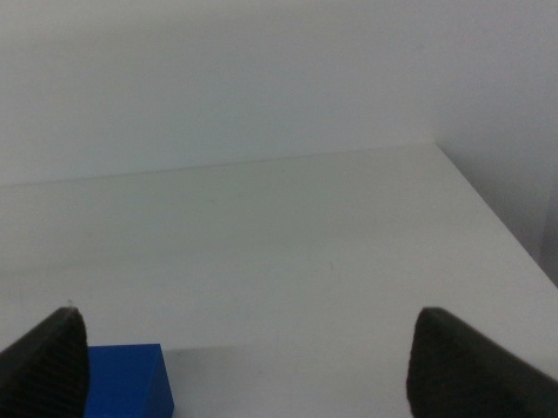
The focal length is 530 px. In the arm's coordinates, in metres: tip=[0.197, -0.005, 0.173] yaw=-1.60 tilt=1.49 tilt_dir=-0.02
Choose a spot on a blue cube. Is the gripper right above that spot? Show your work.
Blue cube: pixel (124, 379)
Spot straight below the gripper: below the image
Gap right in the image ≈ -0.072 m
Gap up in the image ≈ 0.123 m
Image right, in the arm's axes = (cos(yaw), sin(yaw)) = (cos(-1.60), sin(-1.60)) = (-0.029, -1.000)
Image up, in the arm's axes = (-sin(yaw), cos(yaw)) = (1.000, -0.029)
Move = gap right * image right + gap up * image up = -0.072 * (-0.029, -1.000) + 0.123 * (1.000, -0.029) = (0.125, 0.068) m
Goal = tip + move = (0.197, -0.005) + (0.125, 0.068) = (0.322, 0.063) m
Length of the move = sqrt(0.125^2 + 0.068^2) = 0.142 m
Lined up (within 0.02 m)? 0.142 >= 0.02, so no
